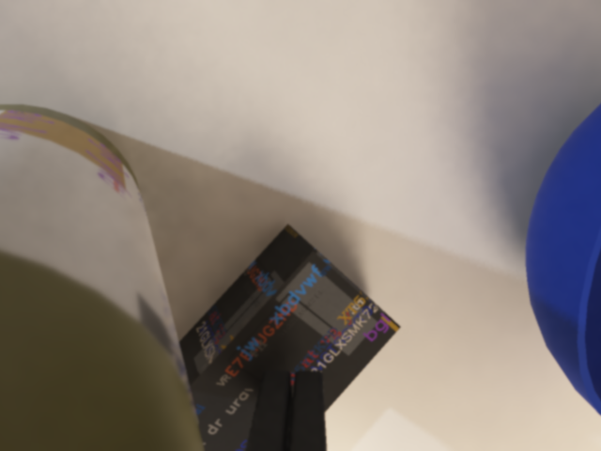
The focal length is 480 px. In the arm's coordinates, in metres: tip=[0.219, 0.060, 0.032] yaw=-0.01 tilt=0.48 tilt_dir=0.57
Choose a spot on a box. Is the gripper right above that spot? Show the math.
Box: pixel (278, 332)
Where the gripper would land: (284, 376)
Offset right in the picture ≈ -0.001 m
Offset up in the picture ≈ 0.015 m
Picture right, in the arm's axes = (cos(yaw), sin(yaw)) = (cos(-0.01), sin(-0.01)) = (1.000, -0.010)
Picture up, in the arm's axes = (-sin(yaw), cos(yaw)) = (0.010, 1.000)
Move = offset right * picture right + offset up * picture up = -0.001 * (1.000, -0.010) + 0.015 * (0.010, 1.000) = (-0.001, 0.015) m
New position = tip + move = (0.219, 0.060) + (-0.001, 0.015) = (0.218, 0.075) m
Distance to move = sqrt((-0.001)^2 + 0.015^2) = 0.015 m
Lined up (within 0.02 m)? 0.015 < 0.02, so yes
